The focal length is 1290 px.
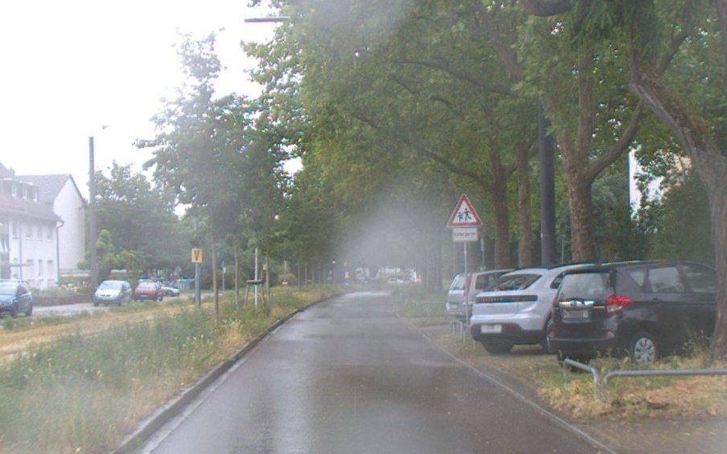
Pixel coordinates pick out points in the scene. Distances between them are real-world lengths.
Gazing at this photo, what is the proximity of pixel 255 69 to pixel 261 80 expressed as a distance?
0.71m

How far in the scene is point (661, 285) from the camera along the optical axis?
19.4 m

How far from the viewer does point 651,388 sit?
1508 cm

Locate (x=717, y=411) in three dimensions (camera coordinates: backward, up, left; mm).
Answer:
(-13108, -1790, -3614)

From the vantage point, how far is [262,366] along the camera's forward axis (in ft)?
73.9

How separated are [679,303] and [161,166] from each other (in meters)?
15.5

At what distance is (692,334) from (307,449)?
6389mm

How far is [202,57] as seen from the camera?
103 ft

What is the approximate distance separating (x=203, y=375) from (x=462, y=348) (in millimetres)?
9168

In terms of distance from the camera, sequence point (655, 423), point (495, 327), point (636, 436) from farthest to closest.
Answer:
point (495, 327) > point (655, 423) > point (636, 436)

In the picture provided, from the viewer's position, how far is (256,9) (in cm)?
2916

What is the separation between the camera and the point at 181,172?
100ft

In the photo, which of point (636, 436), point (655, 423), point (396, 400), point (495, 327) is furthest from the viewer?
point (396, 400)

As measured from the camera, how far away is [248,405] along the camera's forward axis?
51.1 ft

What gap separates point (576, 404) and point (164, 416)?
461cm

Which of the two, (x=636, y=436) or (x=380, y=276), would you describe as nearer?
(x=636, y=436)

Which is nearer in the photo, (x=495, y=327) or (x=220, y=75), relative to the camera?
(x=495, y=327)

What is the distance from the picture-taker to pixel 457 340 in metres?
28.9

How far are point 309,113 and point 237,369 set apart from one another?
65.3ft

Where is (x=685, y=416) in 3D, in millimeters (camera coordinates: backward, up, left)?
(-13101, -1845, -3277)

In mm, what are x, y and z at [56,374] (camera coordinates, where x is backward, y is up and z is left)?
(-15875, -1732, 3778)

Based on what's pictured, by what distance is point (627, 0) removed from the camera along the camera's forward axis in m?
18.2

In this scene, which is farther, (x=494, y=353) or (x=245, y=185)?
(x=245, y=185)
